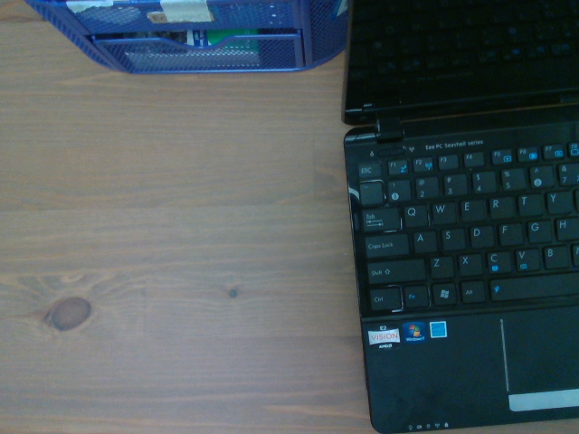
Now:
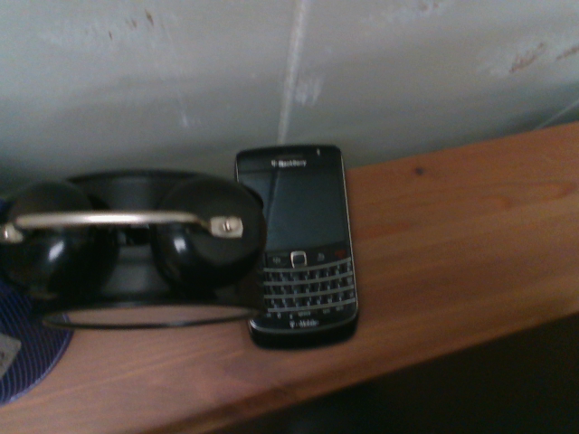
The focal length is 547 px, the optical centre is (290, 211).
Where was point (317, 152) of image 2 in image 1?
out of view
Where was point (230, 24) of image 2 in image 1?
out of view
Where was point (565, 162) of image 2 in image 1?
out of view
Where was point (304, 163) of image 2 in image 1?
out of view
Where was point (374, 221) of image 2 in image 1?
out of view
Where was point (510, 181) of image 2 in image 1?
out of view
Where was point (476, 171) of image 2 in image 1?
out of view
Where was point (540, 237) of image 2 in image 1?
out of view
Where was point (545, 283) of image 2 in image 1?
out of view
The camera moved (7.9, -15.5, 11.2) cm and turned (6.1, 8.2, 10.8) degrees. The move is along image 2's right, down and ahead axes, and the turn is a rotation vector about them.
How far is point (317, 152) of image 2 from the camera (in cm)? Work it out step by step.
Match in image 1: out of view, so can't triangulate
Estimated depth ~ 32.4 cm
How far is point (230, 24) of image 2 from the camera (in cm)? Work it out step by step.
Match in image 1: out of view, so can't triangulate
Estimated depth ~ 20.9 cm
